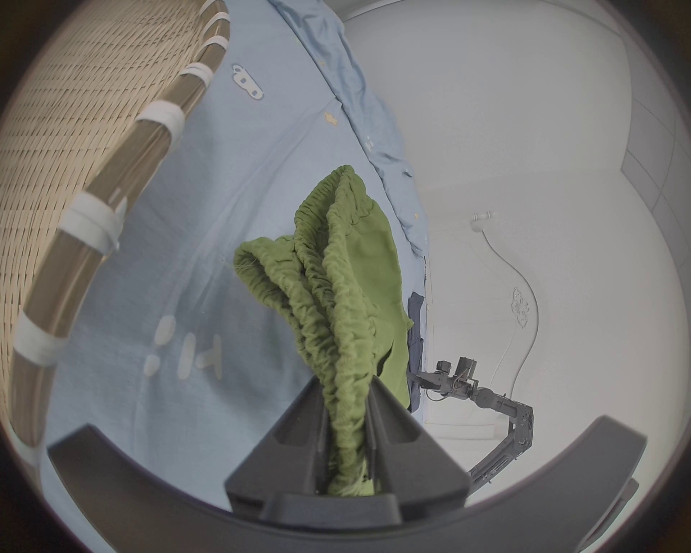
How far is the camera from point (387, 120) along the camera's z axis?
1.702 ft

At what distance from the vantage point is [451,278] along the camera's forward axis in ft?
3.485

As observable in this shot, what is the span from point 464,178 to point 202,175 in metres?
1.943

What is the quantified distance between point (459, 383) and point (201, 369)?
0.599 m

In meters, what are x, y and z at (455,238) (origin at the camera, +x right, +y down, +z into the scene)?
(0.765, -0.271, 1.167)

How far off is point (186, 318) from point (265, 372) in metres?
0.072

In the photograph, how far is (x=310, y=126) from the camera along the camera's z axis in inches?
8.76

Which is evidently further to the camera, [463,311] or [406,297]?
[463,311]

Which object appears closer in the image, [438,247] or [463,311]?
[463,311]

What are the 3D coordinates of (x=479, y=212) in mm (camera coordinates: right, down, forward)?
(1009, -483, 1169)

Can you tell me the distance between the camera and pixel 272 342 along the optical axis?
0.141 meters

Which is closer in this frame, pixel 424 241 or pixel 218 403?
pixel 218 403

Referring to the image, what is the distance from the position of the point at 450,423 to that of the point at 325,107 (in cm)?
126.2

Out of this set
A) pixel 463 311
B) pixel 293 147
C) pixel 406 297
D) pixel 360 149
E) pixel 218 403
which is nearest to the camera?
pixel 218 403

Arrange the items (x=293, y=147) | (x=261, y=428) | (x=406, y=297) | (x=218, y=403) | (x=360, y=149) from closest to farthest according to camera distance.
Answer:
(x=218, y=403) < (x=261, y=428) < (x=293, y=147) < (x=360, y=149) < (x=406, y=297)

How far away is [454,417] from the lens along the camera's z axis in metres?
0.710

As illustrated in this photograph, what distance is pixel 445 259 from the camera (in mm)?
1140

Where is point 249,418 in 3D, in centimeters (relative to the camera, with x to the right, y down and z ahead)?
(-7.0, 10.4, 10.8)

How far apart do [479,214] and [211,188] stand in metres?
1.566

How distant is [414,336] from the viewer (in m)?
0.617

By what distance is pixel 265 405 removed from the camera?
0.122 metres

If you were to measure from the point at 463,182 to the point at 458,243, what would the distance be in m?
0.782

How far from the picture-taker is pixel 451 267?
109.3cm
